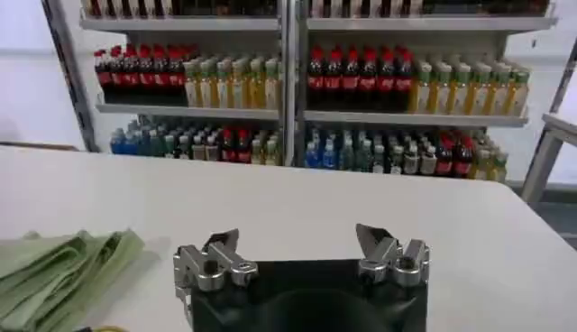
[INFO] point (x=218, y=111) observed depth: 1.32 metres
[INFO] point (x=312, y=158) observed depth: 1.35 metres
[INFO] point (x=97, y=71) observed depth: 1.36 metres
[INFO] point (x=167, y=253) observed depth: 0.38 metres
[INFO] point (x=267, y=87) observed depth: 1.28 metres
